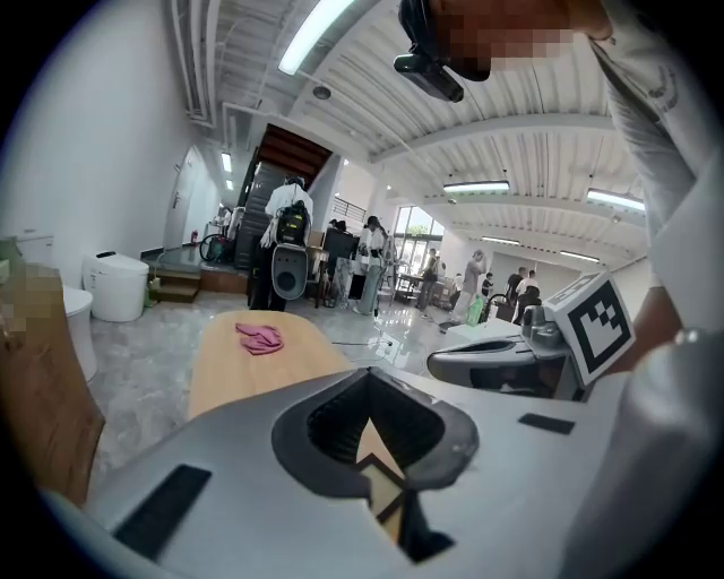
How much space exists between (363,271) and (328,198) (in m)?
1.440

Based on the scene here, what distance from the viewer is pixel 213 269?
5.920 feet

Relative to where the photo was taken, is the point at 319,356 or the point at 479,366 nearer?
the point at 479,366

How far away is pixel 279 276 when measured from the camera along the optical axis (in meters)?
1.366

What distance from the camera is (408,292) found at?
13.846 ft

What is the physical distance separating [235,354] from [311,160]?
342.4cm

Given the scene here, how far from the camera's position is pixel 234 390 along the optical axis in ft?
1.053

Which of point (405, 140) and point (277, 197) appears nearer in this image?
point (277, 197)

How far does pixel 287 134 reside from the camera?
210.6cm

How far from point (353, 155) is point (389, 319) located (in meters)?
2.838

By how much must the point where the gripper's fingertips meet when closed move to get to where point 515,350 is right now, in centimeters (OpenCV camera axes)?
(13.3, 0.6, 1.3)

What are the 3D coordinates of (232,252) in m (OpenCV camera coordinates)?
(-2.211, -0.570, 2.441)

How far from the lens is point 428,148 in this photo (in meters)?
1.962

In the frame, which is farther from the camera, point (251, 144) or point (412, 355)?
point (251, 144)

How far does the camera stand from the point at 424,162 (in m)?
2.368

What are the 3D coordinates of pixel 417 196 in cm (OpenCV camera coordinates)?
(131.0, -219.7, 377.0)

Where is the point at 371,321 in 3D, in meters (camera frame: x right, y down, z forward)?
(0.109, 0.499, 2.388)

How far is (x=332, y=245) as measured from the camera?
2.978 meters

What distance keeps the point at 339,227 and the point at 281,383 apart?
310.1 centimetres

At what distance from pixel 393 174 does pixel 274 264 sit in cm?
310.2

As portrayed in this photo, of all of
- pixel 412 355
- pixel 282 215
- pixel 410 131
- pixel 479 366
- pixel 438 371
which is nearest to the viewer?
pixel 479 366

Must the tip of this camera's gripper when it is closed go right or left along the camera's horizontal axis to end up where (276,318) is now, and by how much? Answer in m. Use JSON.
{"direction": "left", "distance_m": 0.438}

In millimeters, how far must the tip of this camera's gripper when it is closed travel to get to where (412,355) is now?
1743

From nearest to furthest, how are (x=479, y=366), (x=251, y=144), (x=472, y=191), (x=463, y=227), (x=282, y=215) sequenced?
(x=479, y=366) < (x=282, y=215) < (x=251, y=144) < (x=472, y=191) < (x=463, y=227)

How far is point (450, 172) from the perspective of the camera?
8.425ft

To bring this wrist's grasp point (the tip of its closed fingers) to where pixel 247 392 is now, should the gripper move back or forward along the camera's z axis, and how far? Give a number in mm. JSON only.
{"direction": "forward", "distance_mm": 221}

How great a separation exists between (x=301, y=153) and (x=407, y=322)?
352.0 centimetres
